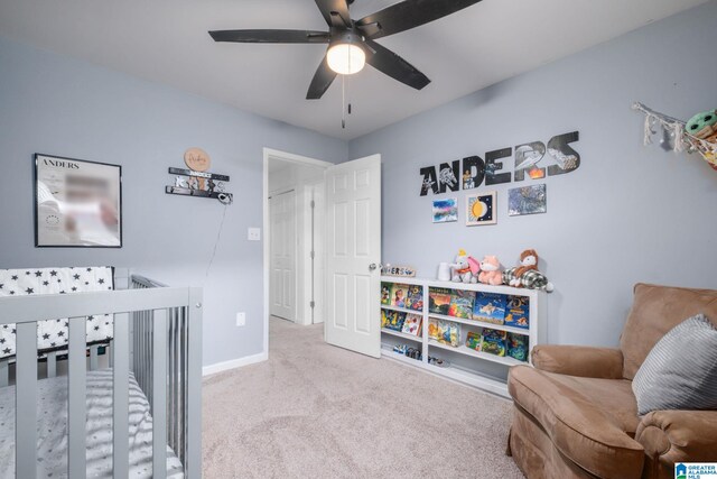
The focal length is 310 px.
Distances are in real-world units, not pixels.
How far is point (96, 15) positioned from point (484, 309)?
3.14 meters

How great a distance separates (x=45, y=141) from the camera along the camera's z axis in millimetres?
2051

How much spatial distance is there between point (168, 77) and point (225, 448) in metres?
2.61

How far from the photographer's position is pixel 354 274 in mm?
3262

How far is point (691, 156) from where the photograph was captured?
174cm

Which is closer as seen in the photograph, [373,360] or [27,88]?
[27,88]

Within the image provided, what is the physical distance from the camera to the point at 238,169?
295cm

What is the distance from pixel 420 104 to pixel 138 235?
2.63 metres

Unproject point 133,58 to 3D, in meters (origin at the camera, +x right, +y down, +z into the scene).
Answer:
(-1.56, -1.26, 2.17)

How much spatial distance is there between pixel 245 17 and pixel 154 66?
991mm

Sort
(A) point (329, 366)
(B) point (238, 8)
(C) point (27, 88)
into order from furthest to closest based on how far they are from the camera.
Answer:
(A) point (329, 366), (C) point (27, 88), (B) point (238, 8)

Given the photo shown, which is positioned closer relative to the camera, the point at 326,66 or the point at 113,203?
the point at 326,66

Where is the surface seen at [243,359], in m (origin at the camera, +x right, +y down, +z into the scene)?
(-1.08, 1.12, 2.92)

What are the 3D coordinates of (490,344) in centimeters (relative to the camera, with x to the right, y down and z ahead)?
(103, 83, 245)

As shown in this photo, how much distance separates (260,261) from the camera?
3.09 metres

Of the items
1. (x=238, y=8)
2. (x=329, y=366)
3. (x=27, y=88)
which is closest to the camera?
(x=238, y=8)

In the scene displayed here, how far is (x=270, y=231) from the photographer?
5125mm

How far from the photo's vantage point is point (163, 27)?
1854 millimetres

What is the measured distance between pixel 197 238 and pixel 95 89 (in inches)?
49.7

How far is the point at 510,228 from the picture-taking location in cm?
244

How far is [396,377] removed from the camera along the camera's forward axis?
262 cm

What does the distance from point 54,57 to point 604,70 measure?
143 inches

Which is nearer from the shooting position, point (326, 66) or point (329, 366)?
point (326, 66)
